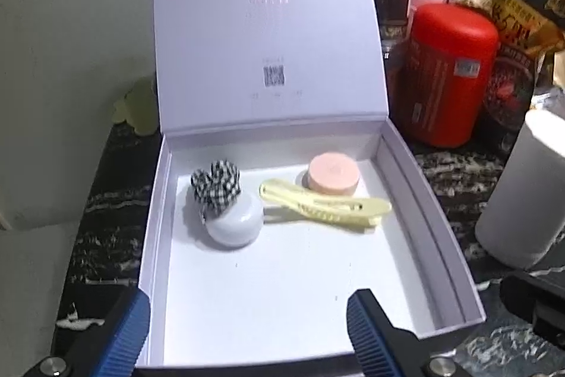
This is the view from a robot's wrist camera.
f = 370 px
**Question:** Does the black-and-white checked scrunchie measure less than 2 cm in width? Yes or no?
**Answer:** no

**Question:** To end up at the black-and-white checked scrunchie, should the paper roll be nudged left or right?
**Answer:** left

